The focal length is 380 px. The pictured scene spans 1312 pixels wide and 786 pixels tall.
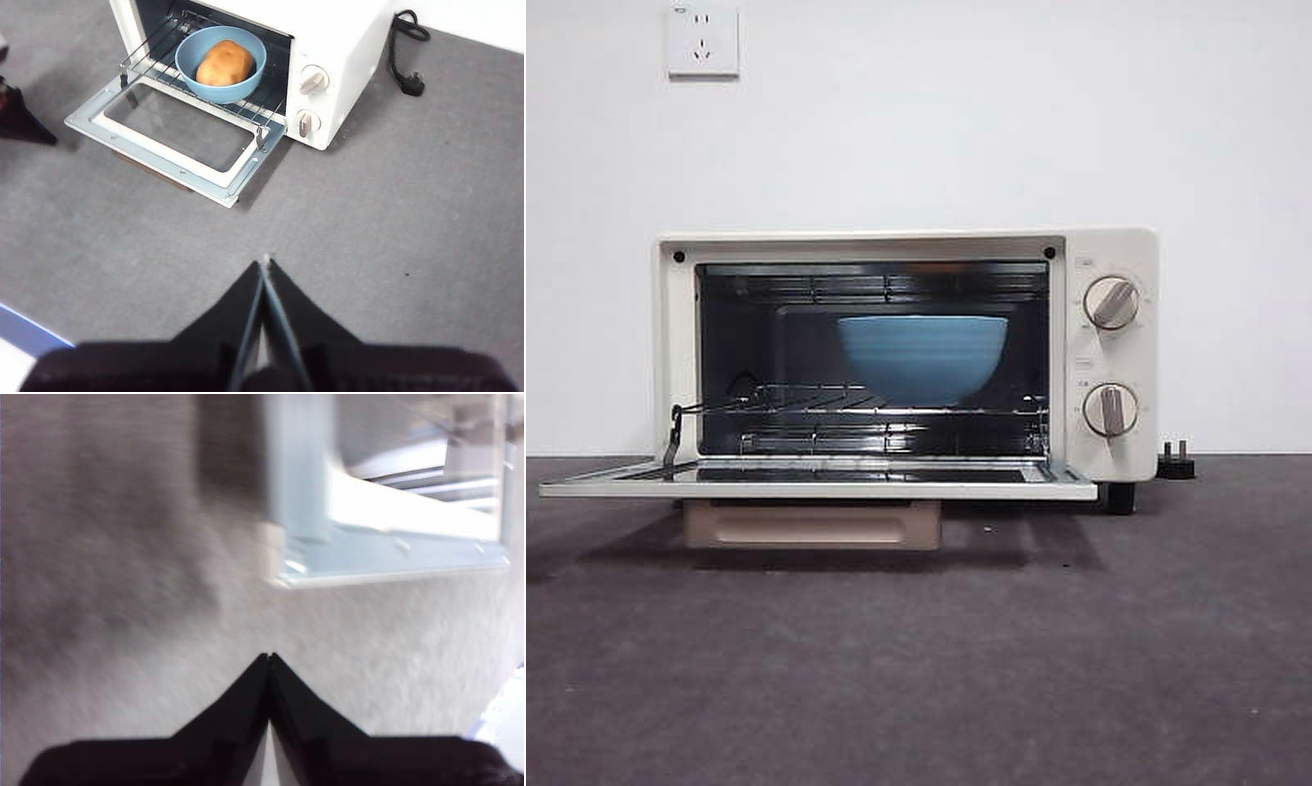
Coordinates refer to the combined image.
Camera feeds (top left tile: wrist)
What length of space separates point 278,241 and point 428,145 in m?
0.29

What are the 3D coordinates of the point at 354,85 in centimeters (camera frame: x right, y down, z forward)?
(13.0, -15.6, 53.1)

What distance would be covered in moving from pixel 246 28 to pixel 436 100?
1.137 ft

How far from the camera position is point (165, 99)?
0.64m

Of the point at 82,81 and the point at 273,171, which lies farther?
the point at 82,81

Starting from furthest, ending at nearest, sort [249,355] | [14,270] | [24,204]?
[24,204]
[14,270]
[249,355]

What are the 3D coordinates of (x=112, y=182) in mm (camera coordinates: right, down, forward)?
(-221, -21, 564)

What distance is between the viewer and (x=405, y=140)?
1.987 ft

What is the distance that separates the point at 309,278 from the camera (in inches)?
19.18

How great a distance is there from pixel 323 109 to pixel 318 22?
10.5 cm

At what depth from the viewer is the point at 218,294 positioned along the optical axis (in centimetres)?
47.7

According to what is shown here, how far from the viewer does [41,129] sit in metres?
0.58

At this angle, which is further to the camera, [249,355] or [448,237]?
[448,237]

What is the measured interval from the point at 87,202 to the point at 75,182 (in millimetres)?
44

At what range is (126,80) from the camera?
614 millimetres

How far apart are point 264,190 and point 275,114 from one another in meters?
0.12

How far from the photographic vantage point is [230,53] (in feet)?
1.65

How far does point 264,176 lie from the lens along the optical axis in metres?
0.57

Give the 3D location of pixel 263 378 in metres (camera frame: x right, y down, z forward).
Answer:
(0.000, 0.041, 0.085)

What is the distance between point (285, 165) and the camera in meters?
0.58

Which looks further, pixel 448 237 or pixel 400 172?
pixel 400 172

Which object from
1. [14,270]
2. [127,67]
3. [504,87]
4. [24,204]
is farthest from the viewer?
[504,87]

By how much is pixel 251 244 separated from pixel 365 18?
313 mm
